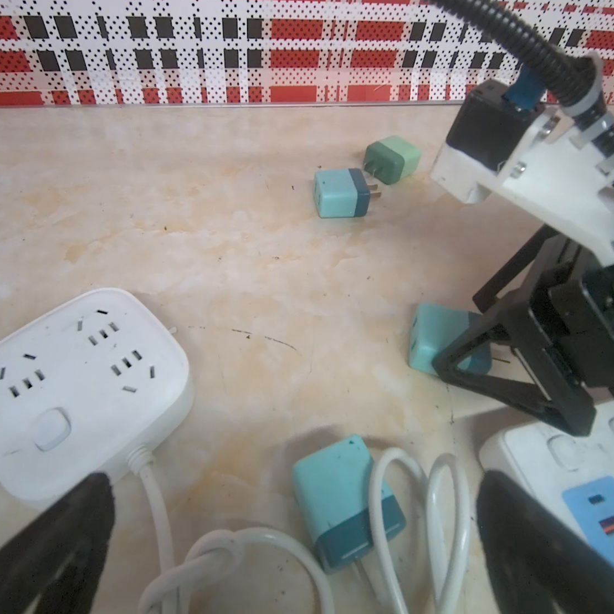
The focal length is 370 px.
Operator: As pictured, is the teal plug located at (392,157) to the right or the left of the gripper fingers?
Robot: right
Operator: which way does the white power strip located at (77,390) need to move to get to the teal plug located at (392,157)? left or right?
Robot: right
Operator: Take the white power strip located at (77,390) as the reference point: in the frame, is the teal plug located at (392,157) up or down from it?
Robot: up
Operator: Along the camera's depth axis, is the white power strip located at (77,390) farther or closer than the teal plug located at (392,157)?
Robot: closer
